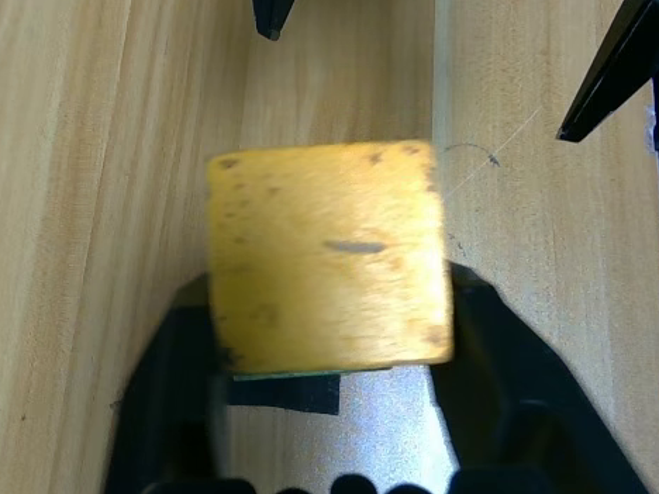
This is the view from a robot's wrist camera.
Is the breadth of the yellow block smaller than 4 inches? (Y/N)
=> Y
At what distance from the camera does the yellow block appear? Reply in plain English.
=> The distance between the lens and the yellow block is 4.1 inches.
